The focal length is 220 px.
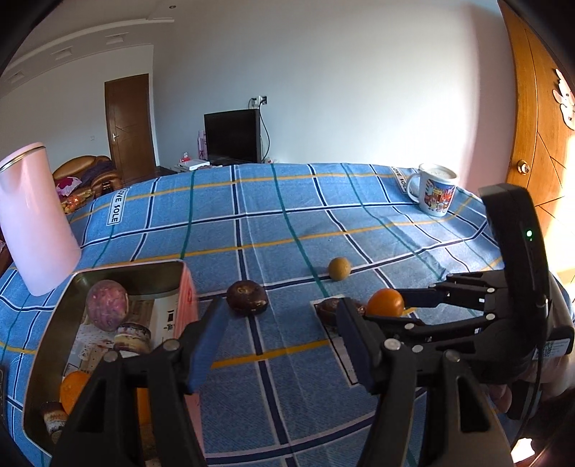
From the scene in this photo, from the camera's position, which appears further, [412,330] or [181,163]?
[181,163]

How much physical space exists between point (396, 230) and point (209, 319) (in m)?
0.33

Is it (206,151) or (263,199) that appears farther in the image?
(206,151)

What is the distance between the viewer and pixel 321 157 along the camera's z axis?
54.50 inches

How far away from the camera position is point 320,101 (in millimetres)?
1181

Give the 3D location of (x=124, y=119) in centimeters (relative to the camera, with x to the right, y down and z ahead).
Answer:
(-285.4, -230.9, 273.1)

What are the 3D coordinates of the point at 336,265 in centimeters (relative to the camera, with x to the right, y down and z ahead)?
(6.0, 2.1, 23.3)

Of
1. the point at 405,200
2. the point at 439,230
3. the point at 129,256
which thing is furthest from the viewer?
the point at 405,200

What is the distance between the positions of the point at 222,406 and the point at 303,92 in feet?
5.26

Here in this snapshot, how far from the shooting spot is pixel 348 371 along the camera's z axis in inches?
5.82

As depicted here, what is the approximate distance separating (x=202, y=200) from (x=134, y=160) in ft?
13.86

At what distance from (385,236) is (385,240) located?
0.034ft

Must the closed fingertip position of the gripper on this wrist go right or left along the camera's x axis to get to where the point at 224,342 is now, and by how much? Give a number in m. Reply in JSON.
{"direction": "left", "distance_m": 0.048}

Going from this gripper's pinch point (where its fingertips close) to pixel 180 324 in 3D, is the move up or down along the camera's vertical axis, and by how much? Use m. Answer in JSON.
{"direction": "down", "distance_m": 0.021}

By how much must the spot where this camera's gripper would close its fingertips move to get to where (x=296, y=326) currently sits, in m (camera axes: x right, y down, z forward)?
(0.014, 0.037, 0.057)

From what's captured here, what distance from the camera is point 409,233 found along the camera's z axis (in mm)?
322

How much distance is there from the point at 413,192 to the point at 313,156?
1.10m

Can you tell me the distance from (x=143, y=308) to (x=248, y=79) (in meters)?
1.94

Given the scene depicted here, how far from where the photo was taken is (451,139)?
75.9 cm

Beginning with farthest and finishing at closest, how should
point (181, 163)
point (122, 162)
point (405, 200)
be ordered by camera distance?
point (122, 162) > point (181, 163) > point (405, 200)

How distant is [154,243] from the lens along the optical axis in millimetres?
292

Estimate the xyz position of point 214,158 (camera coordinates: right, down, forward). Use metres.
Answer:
(-0.655, -0.846, 1.951)

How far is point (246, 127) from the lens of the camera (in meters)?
1.48

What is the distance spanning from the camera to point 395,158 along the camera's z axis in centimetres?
104.5

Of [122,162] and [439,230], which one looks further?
[122,162]

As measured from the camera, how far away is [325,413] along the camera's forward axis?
11.9cm

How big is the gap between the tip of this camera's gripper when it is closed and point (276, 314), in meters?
0.07
